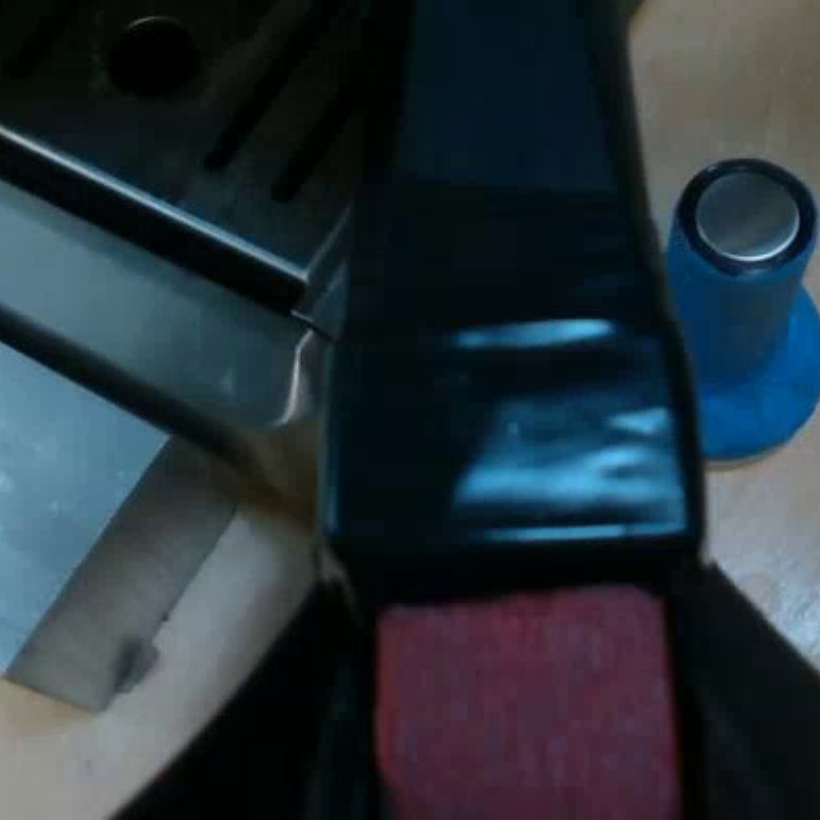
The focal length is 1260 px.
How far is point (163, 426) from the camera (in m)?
0.244
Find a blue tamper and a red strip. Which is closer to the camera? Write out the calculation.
Blue tamper: at (745, 215), depth ~ 22.6 cm
Red strip: at (526, 704), depth ~ 8.2 cm
Compare the depths: 8.2 < 22.6
Closer: red strip
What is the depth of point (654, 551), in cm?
8.4
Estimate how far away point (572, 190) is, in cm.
9.7
